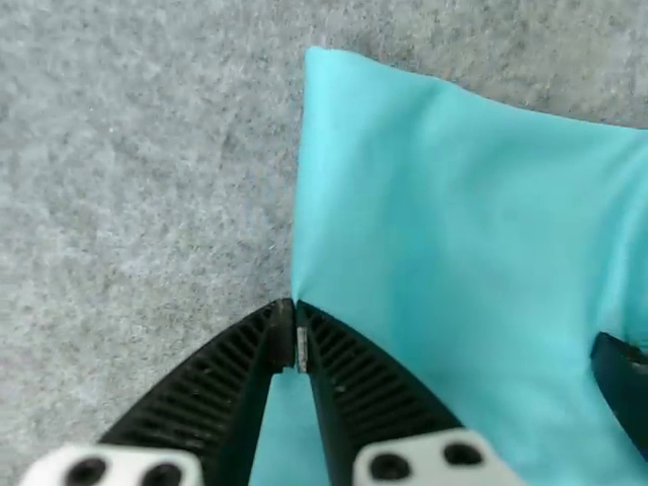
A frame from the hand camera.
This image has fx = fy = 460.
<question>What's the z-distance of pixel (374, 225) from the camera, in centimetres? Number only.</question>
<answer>15.3</answer>
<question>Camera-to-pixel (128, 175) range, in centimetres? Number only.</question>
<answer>16.5</answer>
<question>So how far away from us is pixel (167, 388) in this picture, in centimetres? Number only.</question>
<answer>9.3</answer>
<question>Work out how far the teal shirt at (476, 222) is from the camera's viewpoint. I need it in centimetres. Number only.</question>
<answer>15.4</answer>
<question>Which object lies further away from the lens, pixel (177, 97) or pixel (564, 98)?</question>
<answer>pixel (564, 98)</answer>
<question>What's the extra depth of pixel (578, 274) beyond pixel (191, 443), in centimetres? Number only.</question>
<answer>7.3</answer>
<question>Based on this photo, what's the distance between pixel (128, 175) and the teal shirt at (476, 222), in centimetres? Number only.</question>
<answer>12.2</answer>
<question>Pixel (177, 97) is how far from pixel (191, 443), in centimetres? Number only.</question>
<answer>12.2</answer>
